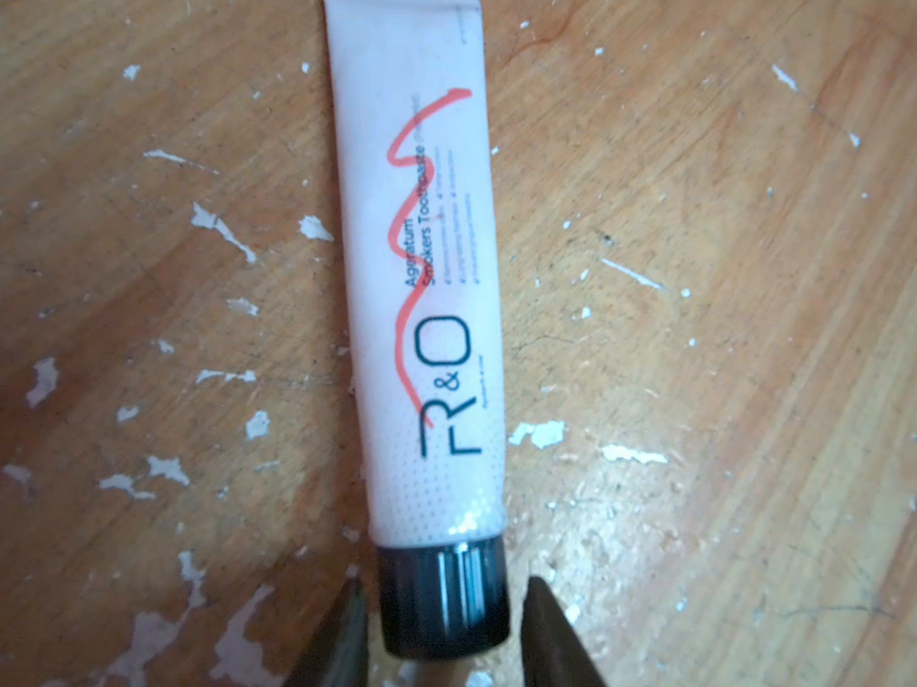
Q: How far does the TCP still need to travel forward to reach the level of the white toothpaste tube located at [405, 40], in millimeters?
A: ~83mm
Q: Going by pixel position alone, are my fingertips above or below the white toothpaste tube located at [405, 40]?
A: below
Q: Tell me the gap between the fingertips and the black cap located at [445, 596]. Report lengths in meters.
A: ~0.008m
